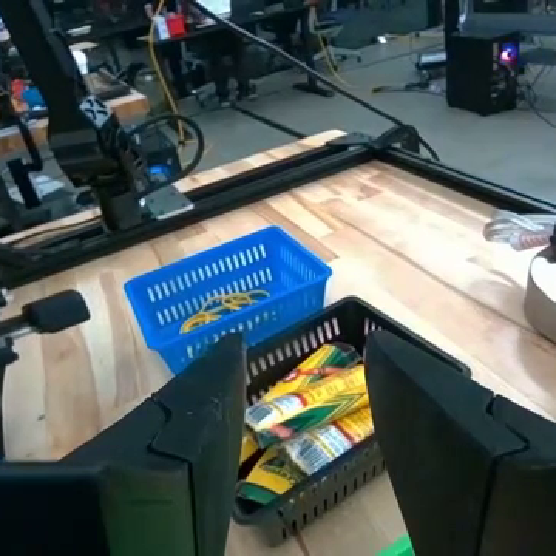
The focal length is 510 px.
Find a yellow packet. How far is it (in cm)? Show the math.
Pixel: (275, 476)
Endpoints: (246, 498), (289, 460)
Span in the image = sqrt((289 - 246)**2 + (498 - 460)**2) = 57 px
Actual span ~ 3.2 cm
Depth = focal length * actual span / span in the image = 510 * 3.2 / 57 = 28.6 cm
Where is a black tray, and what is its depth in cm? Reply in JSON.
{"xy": [348, 318], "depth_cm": 36.7}
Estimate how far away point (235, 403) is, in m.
0.090
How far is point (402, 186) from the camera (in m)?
0.642
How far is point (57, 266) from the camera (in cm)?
61.6
